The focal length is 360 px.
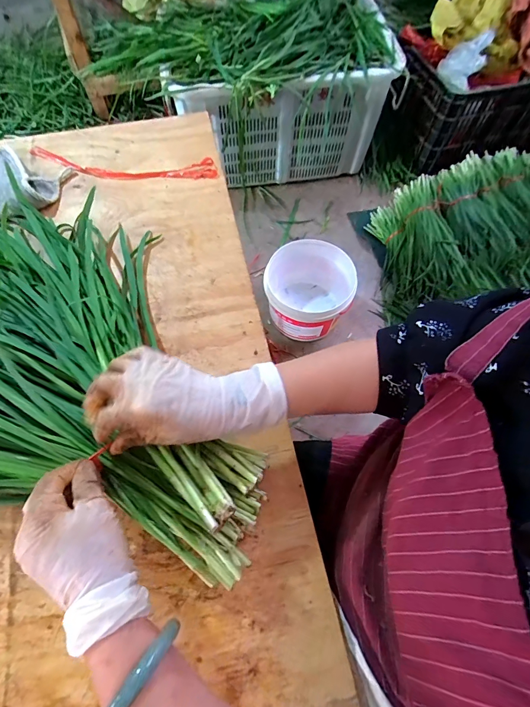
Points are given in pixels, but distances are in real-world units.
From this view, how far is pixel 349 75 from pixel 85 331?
1.082 meters

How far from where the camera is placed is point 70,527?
0.800 feet

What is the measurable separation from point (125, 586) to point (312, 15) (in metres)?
1.442

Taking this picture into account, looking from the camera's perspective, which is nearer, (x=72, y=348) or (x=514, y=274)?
(x=72, y=348)

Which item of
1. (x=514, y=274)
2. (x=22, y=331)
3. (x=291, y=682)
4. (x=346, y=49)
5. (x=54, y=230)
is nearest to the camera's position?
(x=291, y=682)

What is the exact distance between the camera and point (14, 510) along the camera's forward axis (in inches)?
15.00

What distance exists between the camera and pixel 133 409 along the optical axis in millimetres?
278

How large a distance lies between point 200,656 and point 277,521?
5.33 inches

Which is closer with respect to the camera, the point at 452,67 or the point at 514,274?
the point at 514,274

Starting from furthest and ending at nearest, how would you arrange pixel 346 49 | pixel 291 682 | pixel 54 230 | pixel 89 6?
pixel 89 6 > pixel 346 49 > pixel 54 230 > pixel 291 682

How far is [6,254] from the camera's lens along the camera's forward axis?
50.9 cm

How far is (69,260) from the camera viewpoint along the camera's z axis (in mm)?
496

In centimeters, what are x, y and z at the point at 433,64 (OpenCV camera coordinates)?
(59.3, -101.5, 125.0)

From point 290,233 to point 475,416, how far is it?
1133mm

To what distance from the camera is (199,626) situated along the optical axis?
13.41 inches

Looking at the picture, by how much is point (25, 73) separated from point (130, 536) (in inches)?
75.17

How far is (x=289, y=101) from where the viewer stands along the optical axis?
39.45 inches

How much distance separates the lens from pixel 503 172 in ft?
3.886

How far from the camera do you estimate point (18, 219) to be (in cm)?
54.1

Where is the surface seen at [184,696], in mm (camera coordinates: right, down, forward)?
(-51, 214, 222)

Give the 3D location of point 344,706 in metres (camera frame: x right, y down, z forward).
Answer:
(0.071, 0.313, 0.315)

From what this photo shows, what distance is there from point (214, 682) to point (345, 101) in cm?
134.9

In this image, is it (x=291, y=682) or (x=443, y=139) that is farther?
(x=443, y=139)
